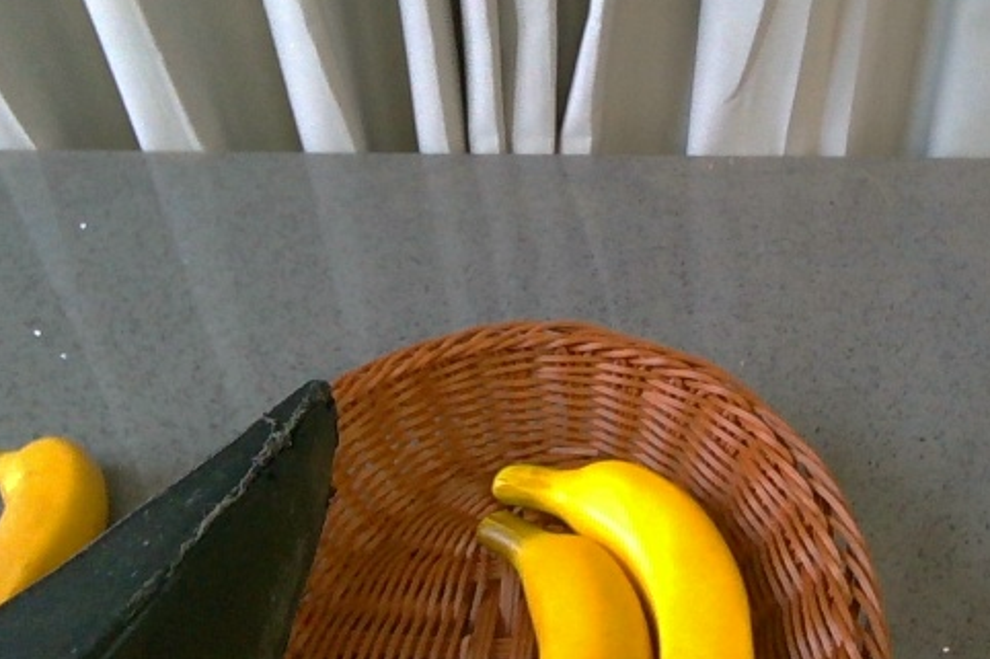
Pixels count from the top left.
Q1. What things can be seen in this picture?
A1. Bananas, a wicker basket, a curtain, a grey surface, a dark gripper finger and a yellow object at the left edge

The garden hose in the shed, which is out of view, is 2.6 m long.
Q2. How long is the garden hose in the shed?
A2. The garden hose is 2.6 m long.

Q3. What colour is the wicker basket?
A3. Orange-brown

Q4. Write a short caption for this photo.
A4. Fruit rests in a woven basket on a speckled surface in front of a curtain.

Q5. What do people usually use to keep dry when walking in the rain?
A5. An umbrella or a raincoat

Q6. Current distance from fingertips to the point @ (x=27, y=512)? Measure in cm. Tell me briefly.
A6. 34.9cm, roughly.

